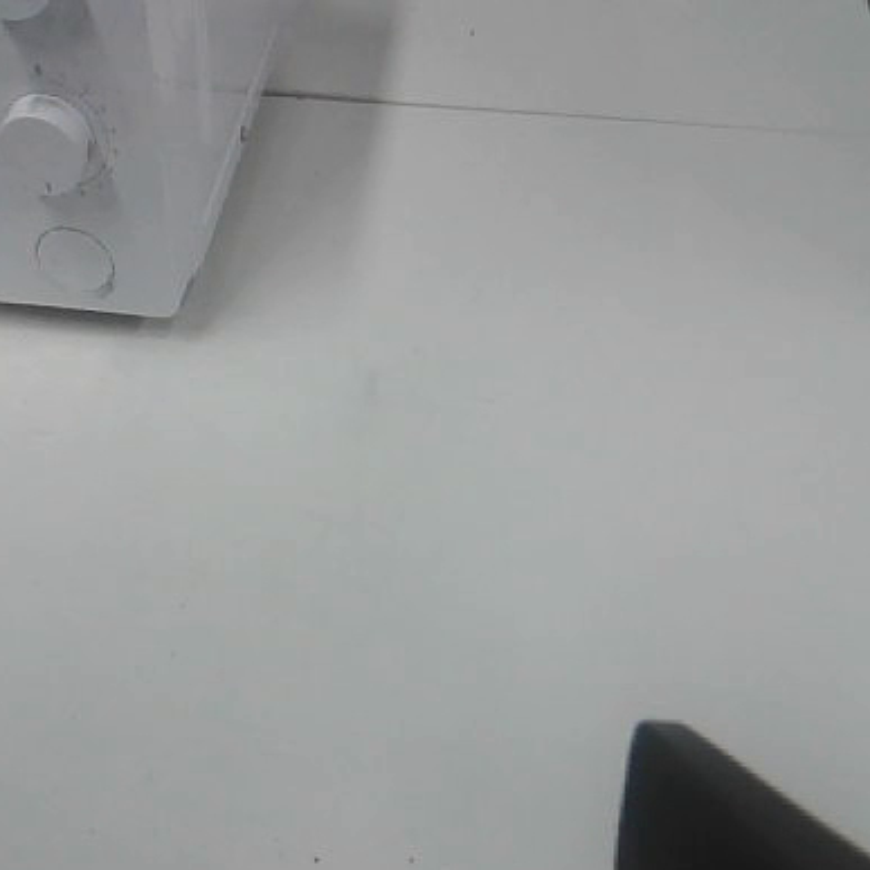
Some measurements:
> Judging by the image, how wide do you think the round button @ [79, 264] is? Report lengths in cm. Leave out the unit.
3.5
